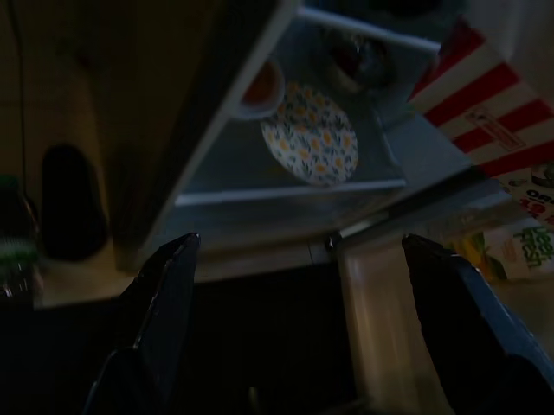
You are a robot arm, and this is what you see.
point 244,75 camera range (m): 0.211
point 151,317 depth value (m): 0.071
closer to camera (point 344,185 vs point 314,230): point 344,185
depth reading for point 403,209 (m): 0.675
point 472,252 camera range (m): 0.505
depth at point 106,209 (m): 0.675
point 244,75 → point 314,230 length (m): 0.627
